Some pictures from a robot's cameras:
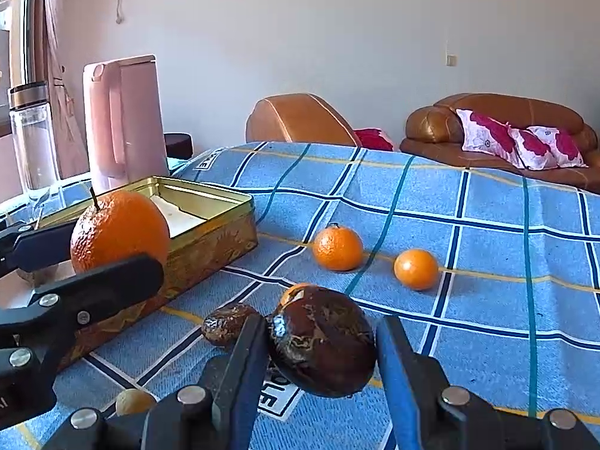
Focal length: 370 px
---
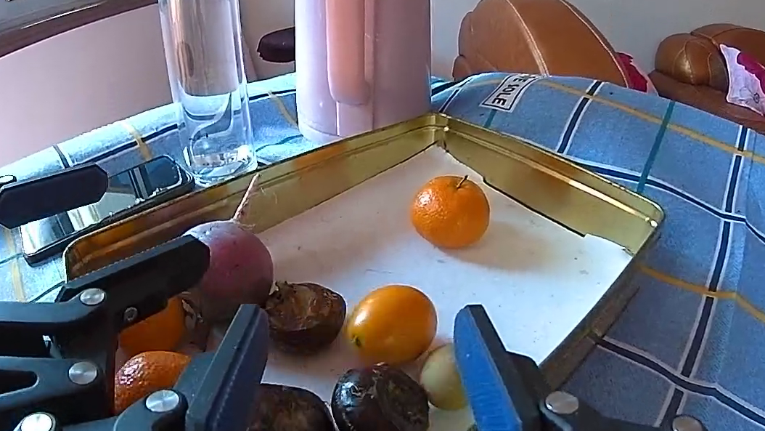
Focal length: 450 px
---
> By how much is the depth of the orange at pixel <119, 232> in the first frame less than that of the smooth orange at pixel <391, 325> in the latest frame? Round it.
0.05 meters
